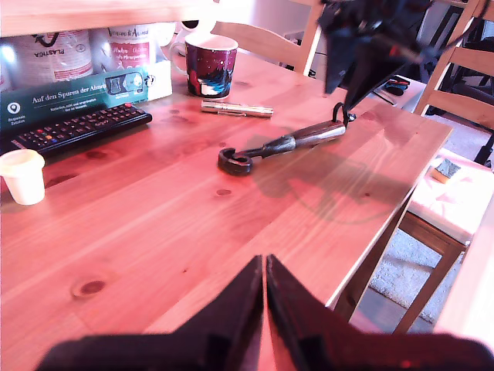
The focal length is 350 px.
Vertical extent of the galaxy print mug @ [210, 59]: 8.3 centimetres
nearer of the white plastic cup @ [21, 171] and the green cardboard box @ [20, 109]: the white plastic cup
